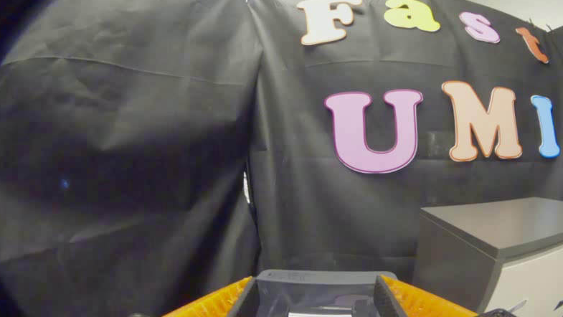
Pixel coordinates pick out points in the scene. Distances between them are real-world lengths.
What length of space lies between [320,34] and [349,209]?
560 mm

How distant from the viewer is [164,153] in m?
0.388

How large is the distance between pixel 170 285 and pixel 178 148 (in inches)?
11.49

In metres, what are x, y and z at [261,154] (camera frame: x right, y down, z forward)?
(-0.057, -0.013, 0.655)

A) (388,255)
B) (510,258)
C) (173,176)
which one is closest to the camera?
(510,258)

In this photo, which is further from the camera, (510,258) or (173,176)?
(173,176)

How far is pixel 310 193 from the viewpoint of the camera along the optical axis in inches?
25.09

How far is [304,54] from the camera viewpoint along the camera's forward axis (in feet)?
1.898

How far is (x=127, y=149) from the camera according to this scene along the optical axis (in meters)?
0.313

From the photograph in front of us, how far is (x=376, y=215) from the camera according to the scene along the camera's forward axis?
0.588m

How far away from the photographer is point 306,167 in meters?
0.634

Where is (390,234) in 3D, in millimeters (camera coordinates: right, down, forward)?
(303, 243, 578)

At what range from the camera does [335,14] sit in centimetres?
53.6

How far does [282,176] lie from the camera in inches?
26.02

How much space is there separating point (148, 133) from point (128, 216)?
0.511 feet

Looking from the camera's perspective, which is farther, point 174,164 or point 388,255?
point 388,255

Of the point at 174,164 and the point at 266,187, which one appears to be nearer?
the point at 174,164

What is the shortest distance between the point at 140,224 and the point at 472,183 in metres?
0.813

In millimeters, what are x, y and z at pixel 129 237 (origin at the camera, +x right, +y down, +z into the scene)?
(-255, 133, 303)

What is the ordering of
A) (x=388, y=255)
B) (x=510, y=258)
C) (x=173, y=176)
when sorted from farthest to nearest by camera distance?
(x=388, y=255) > (x=173, y=176) > (x=510, y=258)

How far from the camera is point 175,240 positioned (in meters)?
0.393

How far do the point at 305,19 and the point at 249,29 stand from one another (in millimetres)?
160

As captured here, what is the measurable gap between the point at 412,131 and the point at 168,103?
22.69 inches
